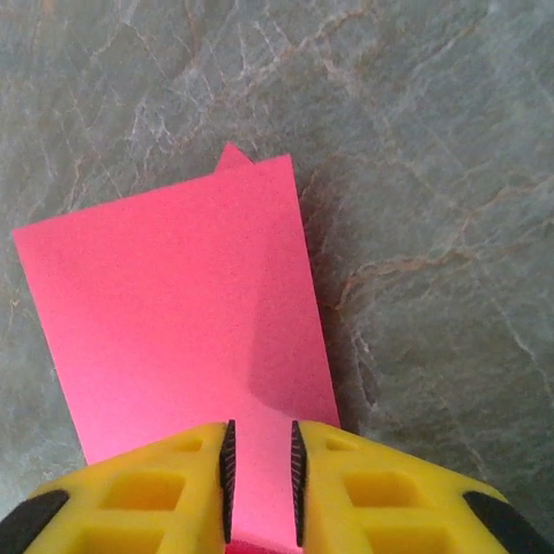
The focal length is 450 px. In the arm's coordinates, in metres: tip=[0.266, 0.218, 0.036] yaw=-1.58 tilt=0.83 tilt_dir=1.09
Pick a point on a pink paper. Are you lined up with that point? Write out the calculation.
Pink paper: pixel (174, 294)
Where the gripper would land if lowered vertically: (309, 420)
Error right in the image: about -0.032 m
Error up in the image: about 0.027 m
Image right, in the arm's axes = (cos(yaw), sin(yaw)) = (cos(-1.58), sin(-1.58)) = (-0.009, -1.000)
Image up, in the arm's axes = (-sin(yaw), cos(yaw)) = (1.000, -0.009)
Move = error right * image right + error up * image up = -0.032 * (-0.009, -1.000) + 0.027 * (1.000, -0.009) = (0.027, 0.032) m
New position = tip + move = (0.266, 0.218) + (0.027, 0.032) = (0.293, 0.250) m
Length of the move = sqrt(0.027^2 + 0.032^2) = 0.042 m
Lined up (within 0.02 m)? 0.042 >= 0.02, so no
